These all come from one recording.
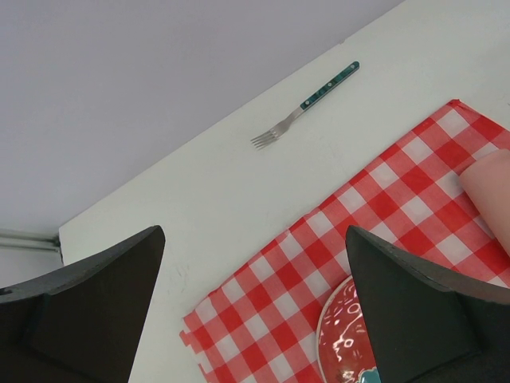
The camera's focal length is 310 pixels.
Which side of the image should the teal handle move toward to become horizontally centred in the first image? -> Left
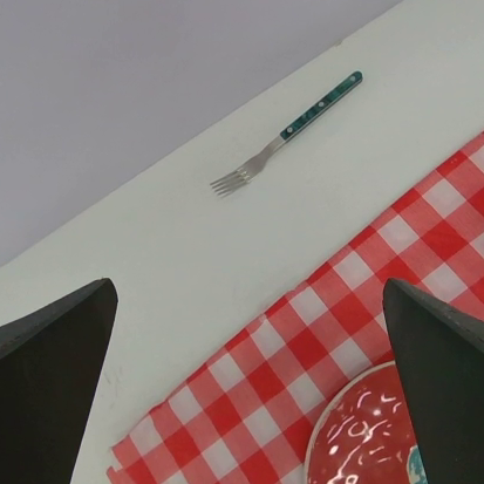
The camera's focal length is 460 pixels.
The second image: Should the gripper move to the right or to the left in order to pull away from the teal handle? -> Left
